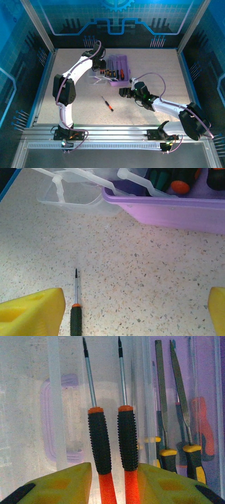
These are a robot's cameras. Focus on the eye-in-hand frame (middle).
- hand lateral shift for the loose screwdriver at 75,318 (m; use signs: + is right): -0.072
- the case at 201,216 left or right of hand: right
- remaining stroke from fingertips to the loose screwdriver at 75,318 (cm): 8.0
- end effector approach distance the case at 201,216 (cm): 7.6
